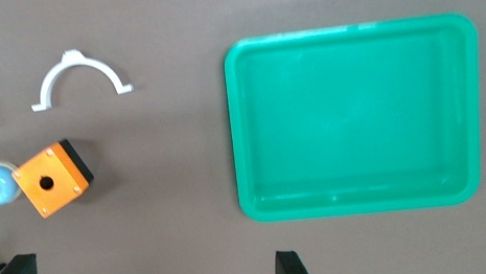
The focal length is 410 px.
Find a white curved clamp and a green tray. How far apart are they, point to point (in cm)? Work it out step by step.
White curved clamp: pixel (72, 58), depth ~ 58.3 cm
Green tray: pixel (353, 118), depth ~ 57.7 cm
Gap across the image ~ 41.3 cm
Depth gap = 58.3 - 57.7 = 0.6 cm
Distance = sqrt(gap across the image**2 + depth gap**2) = sqrt(41.3**2 + 0.6**2) = 41.3 cm
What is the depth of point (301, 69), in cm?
57.2
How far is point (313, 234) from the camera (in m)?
0.612
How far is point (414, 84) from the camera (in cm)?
56.2
